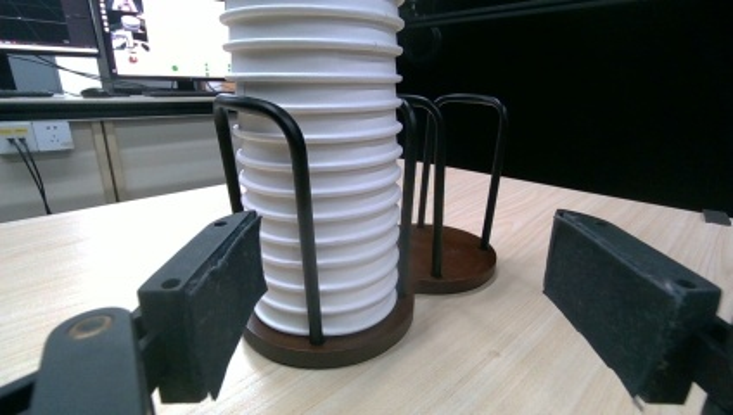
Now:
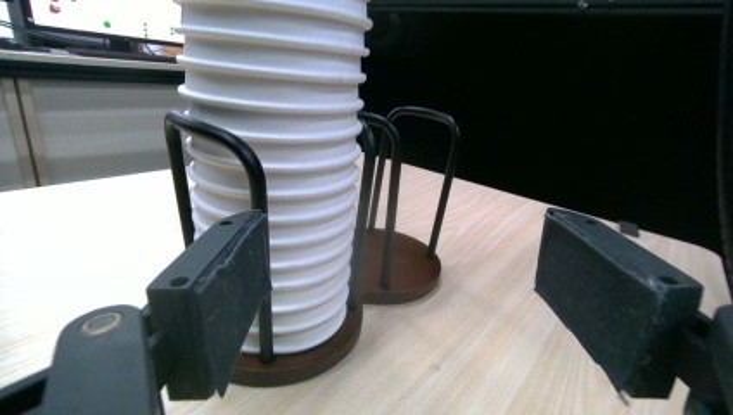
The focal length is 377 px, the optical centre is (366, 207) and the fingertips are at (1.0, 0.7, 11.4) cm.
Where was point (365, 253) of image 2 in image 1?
[414, 245]
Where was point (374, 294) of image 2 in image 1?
[425, 283]
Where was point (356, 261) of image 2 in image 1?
[405, 252]
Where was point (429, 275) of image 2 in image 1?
[484, 265]
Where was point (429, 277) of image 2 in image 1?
[484, 266]
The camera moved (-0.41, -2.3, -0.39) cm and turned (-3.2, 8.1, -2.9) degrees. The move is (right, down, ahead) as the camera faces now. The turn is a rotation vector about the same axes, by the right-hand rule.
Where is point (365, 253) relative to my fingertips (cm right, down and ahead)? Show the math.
Match in image 1: (414, 245)
Lens distortion: small
With the camera's turn undone = (414, 245) rotated by (3.2, -8.1, 2.9) degrees = (359, 225)
Parallax in y = 225 - 253 = -28 px
Pixels from centre = 225 - 207 = 18 px
Depth = (focal length × move down - pixels from centre × move ahead) / parallax = (377 × (-2.3) - 18 × (-0.39)) / (-28) = (-867.1 - (-7.02)) / (-28) = -860.08 / (-28) = 30.7 cm
Right of the camera = (x - centre x) × depth / focal length = (365 - 366) × 30.7 / 377 = -0.1 cm
Down from the camera = (y - centre y) × depth / focal length = (253 - 207) × 30.7 / 377 = 3.7 cm
From the fingertips = (right, down, depth) - fingertips = (-0.1, 3.7, 30.7) - (1.0, 0.7, 11.4) = (-1.1, 3.0, 19.3) cm
Between the fingers? no
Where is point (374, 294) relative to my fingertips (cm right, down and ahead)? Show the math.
Match in image 1: (425, 283)
Lens distortion: small
With the camera's turn undone = (425, 283) rotated by (3.2, -8.1, 2.9) degrees = (368, 262)
Parallax in y = 262 - 294 = -32 px
Pixels from centre = 262 - 207 = 55 px
Depth = (focal length × move down - pixels from centre × move ahead) / parallax = (377 × (-2.3) - 55 × (-0.39)) / (-32) = (-867.1 - (-21.45)) / (-32) = -845.65 / (-32) = 26.4 cm
Right of the camera = (x - centre x) × depth / focal length = (374 - 366) × 26.4 / 377 = 0.6 cm
Down from the camera = (y - centre y) × depth / focal length = (294 - 207) × 26.4 / 377 = 6.1 cm
From the fingertips = (right, down, depth) - fingertips = (0.6, 6.1, 26.4) - (1.0, 0.7, 11.4) = (-0.4, 5.4, 15.0) cm
Between the fingers? no
